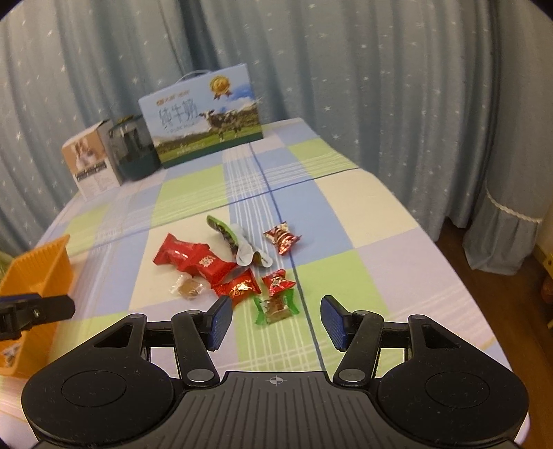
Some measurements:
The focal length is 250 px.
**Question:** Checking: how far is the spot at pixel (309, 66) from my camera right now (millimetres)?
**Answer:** The depth is 695 mm.

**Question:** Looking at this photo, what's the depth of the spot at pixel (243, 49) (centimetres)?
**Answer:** Close to 62.7 cm.

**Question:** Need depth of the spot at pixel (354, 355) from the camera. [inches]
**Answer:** It's roughly 2.6 in from the lens.

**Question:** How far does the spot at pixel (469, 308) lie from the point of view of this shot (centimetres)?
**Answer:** 20.4 cm.

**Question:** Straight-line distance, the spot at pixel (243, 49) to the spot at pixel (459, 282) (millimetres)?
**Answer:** Roughly 796 mm in a straight line.

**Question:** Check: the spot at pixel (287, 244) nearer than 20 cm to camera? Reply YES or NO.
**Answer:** NO

